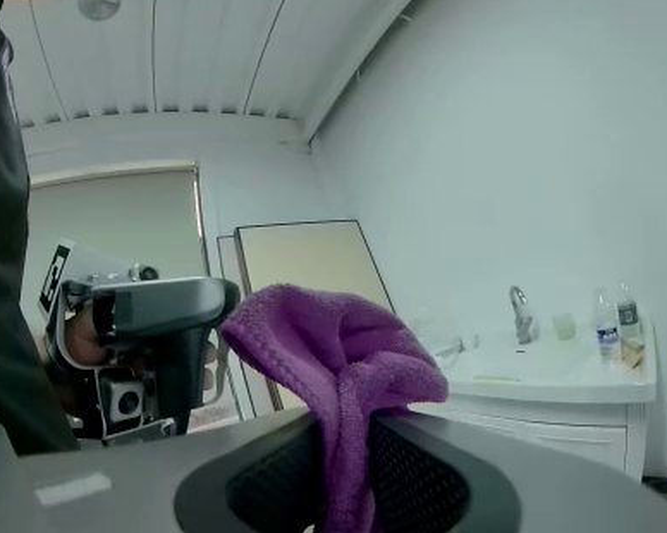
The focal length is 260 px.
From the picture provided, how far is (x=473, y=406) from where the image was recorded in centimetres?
76.1

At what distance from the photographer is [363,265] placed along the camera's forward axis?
75.04 inches

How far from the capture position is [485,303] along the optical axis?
1.19 meters

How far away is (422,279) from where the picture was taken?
5.124 feet

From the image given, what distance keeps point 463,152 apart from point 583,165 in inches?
23.60

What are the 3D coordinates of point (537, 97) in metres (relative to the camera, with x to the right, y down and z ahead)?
(0.855, -0.754, 0.822)

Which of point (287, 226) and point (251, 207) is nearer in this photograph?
point (287, 226)

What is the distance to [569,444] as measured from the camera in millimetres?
460

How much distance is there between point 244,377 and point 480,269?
156.7cm

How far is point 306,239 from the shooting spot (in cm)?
182.6

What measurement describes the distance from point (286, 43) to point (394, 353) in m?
2.18

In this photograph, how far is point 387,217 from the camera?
177.9 cm

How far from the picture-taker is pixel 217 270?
5.883 ft

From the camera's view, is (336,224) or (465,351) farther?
(336,224)

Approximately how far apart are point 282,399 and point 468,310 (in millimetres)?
1102

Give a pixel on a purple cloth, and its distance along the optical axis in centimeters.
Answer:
(329, 353), 10.3 centimeters

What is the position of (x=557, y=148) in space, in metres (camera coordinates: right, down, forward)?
(0.905, -0.504, 0.800)

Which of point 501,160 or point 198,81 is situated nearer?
point 501,160
